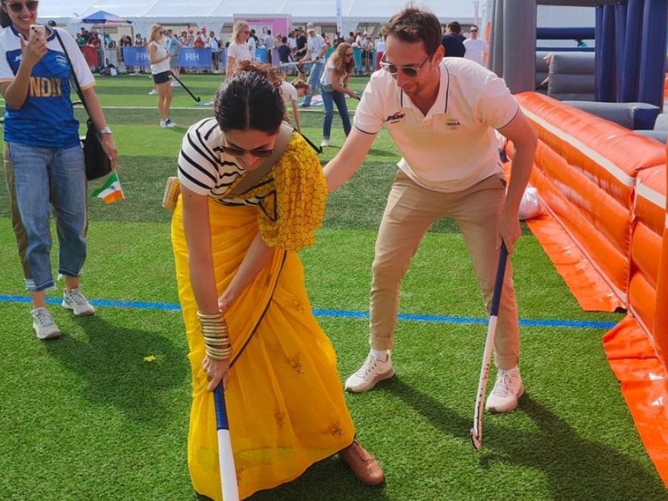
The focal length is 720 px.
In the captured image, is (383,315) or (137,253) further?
(137,253)

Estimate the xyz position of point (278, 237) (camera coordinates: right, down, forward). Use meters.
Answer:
(-0.18, -0.04, 2.35)

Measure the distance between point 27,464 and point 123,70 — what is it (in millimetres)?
29858

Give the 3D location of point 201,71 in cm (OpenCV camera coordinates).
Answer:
(-550, -743, 2973)

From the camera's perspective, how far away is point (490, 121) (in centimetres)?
290

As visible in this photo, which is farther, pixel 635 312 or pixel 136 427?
pixel 635 312

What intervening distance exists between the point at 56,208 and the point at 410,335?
7.18ft

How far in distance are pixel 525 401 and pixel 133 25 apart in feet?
105

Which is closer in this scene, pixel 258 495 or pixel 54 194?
pixel 258 495

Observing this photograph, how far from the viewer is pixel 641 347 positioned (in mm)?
3710

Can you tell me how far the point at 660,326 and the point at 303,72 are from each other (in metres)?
14.8

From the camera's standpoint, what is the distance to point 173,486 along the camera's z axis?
2.80 meters

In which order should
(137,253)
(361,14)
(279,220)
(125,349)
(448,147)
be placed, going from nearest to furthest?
(279,220), (448,147), (125,349), (137,253), (361,14)

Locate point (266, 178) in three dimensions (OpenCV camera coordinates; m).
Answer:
(-0.22, -0.24, 2.35)

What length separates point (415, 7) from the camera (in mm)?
2782

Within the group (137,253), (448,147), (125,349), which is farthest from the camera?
(137,253)

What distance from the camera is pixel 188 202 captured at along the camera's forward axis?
2.21 meters

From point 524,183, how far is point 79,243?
267 centimetres

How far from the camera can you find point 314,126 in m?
13.3

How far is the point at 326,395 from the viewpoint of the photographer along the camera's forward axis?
2713 millimetres

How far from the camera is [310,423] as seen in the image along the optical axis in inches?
107

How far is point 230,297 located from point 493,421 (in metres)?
1.47

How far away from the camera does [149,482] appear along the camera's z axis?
2.82m
